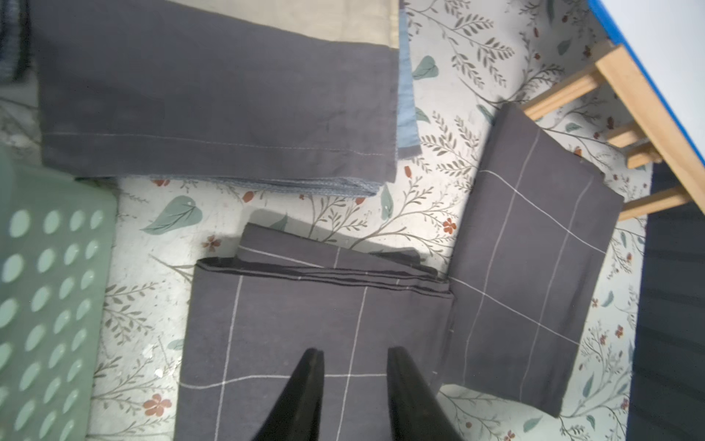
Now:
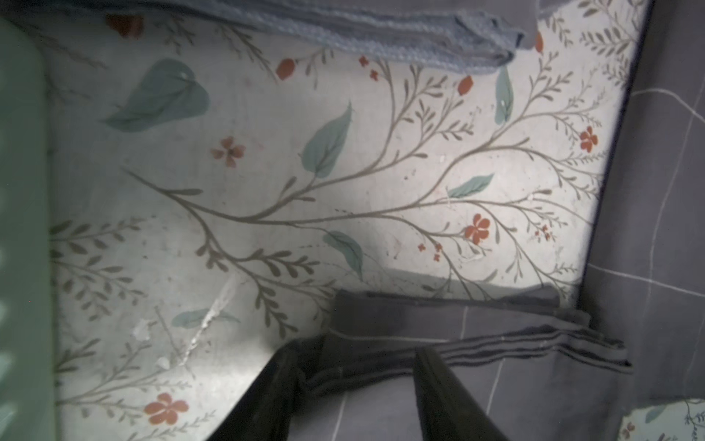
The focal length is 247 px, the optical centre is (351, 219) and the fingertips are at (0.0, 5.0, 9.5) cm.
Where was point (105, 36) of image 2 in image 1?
[149, 186]
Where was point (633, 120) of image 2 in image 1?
[473, 198]
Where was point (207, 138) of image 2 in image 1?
[199, 236]
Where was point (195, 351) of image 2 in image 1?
[179, 366]
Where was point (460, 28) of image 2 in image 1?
[342, 181]
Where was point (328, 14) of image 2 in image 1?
[268, 180]
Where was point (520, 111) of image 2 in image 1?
[399, 211]
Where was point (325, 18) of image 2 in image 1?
[267, 181]
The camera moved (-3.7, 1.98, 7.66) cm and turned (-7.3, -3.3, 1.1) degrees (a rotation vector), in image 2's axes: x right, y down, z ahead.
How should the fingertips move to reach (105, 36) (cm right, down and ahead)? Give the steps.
In image 1: (149, 186)
Lens distortion: small
Corrected for the turn = (149, 186) rotated by (7.3, 3.3, -1.1) degrees = (166, 159)
Parallax in y = 159 - 36 = 123 px
Pixels from centre = 159 - 219 = -60 px
Depth = (focal length × move down - pixels from centre × move ahead) / parallax = (247 × 1.98 - (-60) × 7.66) / 123 = (489.06 - (-459.6)) / 123 = 948.66 / 123 = 7.7 cm
Right of the camera ≈ -7.7 cm
Down from the camera ≈ -5.4 cm
Offset = (right, down, depth) - fingertips = (-7.7, -5.4, 7.7) - (0.0, 5.0, 9.5) = (-7.7, -10.4, -1.8) cm
Is that point where the fingertips would close? no
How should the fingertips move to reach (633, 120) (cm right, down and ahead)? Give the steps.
In image 1: (473, 198)
Lens distortion: small
Corrected for the turn = (473, 198) rotated by (7.3, 3.3, -1.1) degrees = (493, 162)
Parallax in x = 493 - 633 = -140 px
Pixels from centre = 493 - 351 = 142 px
Depth = (focal length × move right - pixels from centre × move ahead) / parallax = (247 × (-3.7) - 142 × 7.66) / (-140) = (-913.9 - 1087.72) / (-140) = -2001.62 / (-140) = 14.3 cm
Right of the camera ≈ 16.4 cm
Down from the camera ≈ -5.4 cm
Offset = (right, down, depth) - fingertips = (16.4, -5.4, 14.3) - (0.0, 5.0, 9.5) = (16.4, -10.4, 4.8) cm
Is that point where the fingertips would close? no
